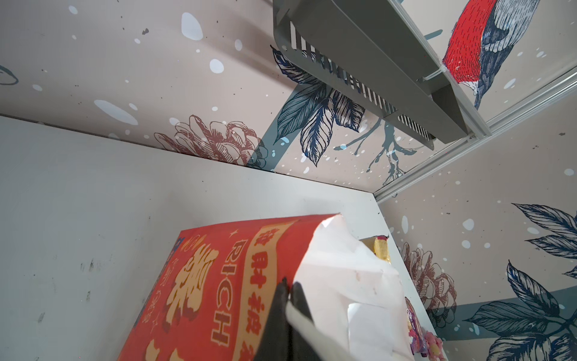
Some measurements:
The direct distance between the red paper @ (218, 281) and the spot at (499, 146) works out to 35 in.
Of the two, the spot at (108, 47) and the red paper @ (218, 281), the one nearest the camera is the red paper @ (218, 281).
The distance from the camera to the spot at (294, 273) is 4 in.
